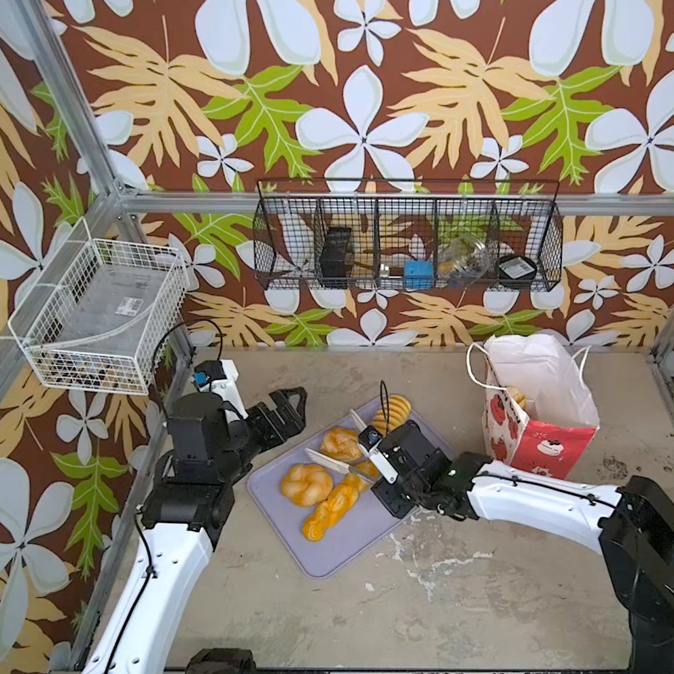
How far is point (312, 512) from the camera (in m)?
0.94
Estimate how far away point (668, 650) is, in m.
0.56
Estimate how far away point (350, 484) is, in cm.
96.6
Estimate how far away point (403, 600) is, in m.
0.86
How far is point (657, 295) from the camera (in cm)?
115.6
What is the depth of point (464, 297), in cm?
116.6
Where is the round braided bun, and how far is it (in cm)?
(305, 485), 96.0 cm
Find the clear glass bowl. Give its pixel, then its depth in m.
(466, 259), 0.978 m
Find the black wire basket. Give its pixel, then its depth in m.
(318, 235), 0.994 m
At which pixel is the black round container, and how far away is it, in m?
(518, 269), 0.974 m
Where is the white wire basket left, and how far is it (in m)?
(105, 311), 0.810 m
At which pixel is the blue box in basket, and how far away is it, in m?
(417, 274), 0.969 m
